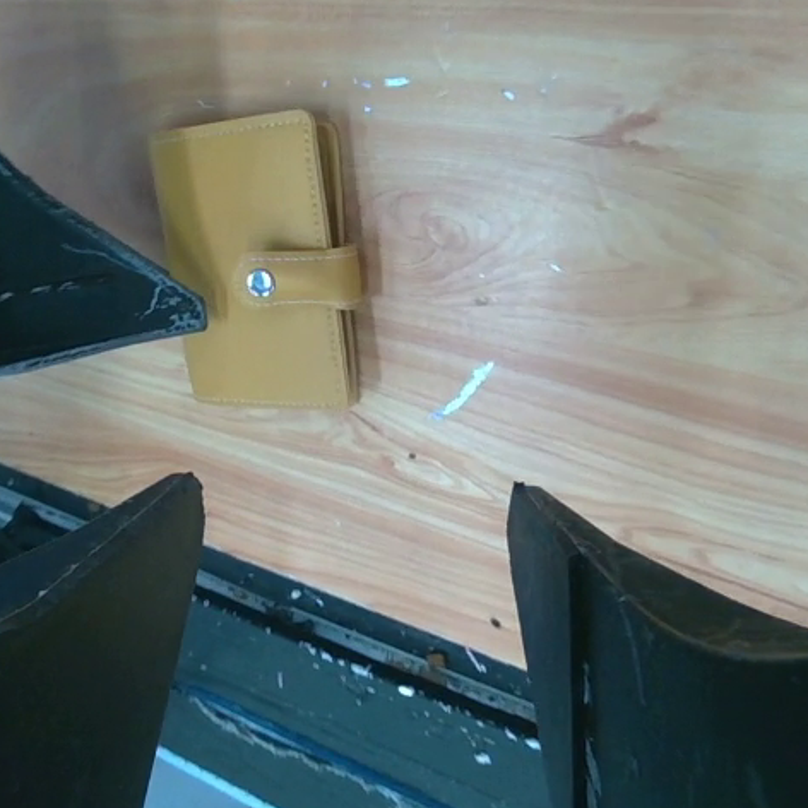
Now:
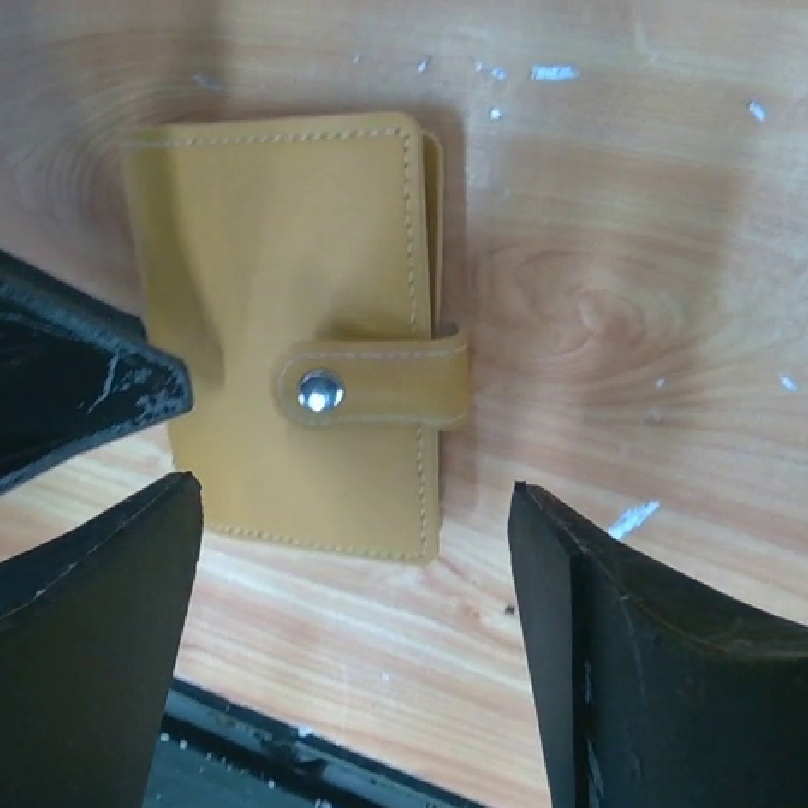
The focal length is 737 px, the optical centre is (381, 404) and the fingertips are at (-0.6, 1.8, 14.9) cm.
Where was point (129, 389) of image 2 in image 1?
[166, 308]
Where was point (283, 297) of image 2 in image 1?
[245, 227]
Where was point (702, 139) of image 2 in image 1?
[481, 114]
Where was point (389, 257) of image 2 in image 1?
[302, 199]
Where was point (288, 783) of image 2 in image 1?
[280, 629]
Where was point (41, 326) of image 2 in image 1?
[117, 261]
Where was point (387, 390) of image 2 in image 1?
[303, 281]
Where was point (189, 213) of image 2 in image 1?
[190, 179]
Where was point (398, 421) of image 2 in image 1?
[313, 304]
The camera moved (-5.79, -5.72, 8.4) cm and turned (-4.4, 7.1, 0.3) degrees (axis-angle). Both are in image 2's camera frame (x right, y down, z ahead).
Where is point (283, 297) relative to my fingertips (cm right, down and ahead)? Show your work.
In image 1: (245, 227)
Lens distortion: small
Corrected for the turn = (245, 227) rotated by (4.4, -7.1, -0.3) degrees = (142, 160)
Disparity in x = 142 - 283 = -141 px
Pixels from centre = 142 - 381 = -239 px
Depth = (focal length * move right - pixels from centre * move ahead) / disparity = (737 * (-5.79) - (-239) * 8.4) / (-141) = (-4267.23 - (-2007.6)) / (-141) = -2259.63 / (-141) = 16.0 cm
Right of the camera = (x - centre x) * depth / focal length = (283 - 381) * 16.0 / 737 = -2.1 cm
Down from the camera = (y - centre y) * depth / focal length = (297 - 404) * 16.0 / 737 = -2.3 cm
From the fingertips = (right, down, depth) - fingertips = (-2.1, -2.3, 16.0) - (-0.6, 1.8, 14.9) = (-1.5, -4.1, 1.1) cm
If I closed now, would that point be between the fingertips? no
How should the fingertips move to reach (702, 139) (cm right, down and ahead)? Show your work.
In image 1: (481, 114)
Lens distortion: small
Corrected for the turn = (481, 114) rotated by (4.4, -7.1, -0.3) degrees = (389, 49)
Disparity in x = 389 - 702 = -313 px
Pixels from centre = 389 - 381 = 8 px
Depth = (focal length * move right - pixels from centre * move ahead) / disparity = (737 * (-5.79) - 8 * 8.4) / (-313) = (-4267.23 - 67.2) / (-313) = -4334.43 / (-313) = 13.8 cm
Right of the camera = (x - centre x) * depth / focal length = (702 - 381) * 13.8 / 737 = 6.0 cm
Down from the camera = (y - centre y) * depth / focal length = (139 - 404) * 13.8 / 737 = -5.0 cm
From the fingertips = (right, down, depth) - fingertips = (6.0, -5.0, 13.8) - (-0.6, 1.8, 14.9) = (6.6, -6.8, -1.1) cm
If I closed now, would that point be between the fingertips? no
